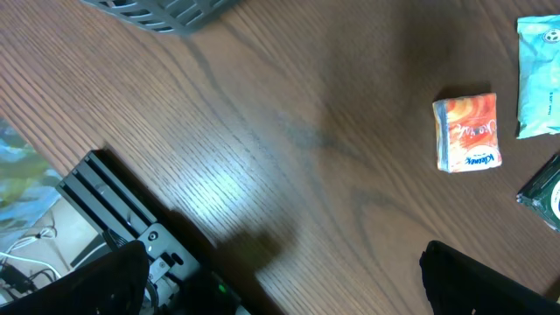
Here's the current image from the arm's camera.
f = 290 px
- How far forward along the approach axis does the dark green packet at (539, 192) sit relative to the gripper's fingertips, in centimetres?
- 17.2 centimetres more.
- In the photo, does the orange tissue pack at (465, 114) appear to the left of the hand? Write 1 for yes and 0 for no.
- 0
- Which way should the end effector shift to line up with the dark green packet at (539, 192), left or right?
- That's right.
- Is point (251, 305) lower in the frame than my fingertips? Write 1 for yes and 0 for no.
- 1.
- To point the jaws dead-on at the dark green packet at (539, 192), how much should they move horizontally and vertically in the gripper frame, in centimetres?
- Shift 26.3 centimetres to the right and 8.6 centimetres down.
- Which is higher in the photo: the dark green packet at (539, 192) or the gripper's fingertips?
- In the photo, the dark green packet at (539, 192) appears higher than the gripper's fingertips.
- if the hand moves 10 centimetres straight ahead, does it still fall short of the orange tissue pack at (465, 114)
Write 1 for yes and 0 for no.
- 1
